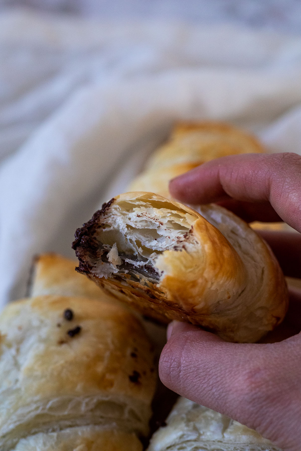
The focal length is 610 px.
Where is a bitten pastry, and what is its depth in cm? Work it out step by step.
Location: (184, 264)
Opposite edges: (83, 225), (285, 304)
Size in the image = sqrt((285 - 83)^2 + (304 - 225)^2) = 217 px
Actual size: about 7.5 cm
Distance = focal length * actual size / size in the image = 610 * 7.5 / 217 = 21.1 cm
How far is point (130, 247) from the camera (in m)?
0.212
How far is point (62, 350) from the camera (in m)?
0.256
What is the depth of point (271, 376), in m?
0.184
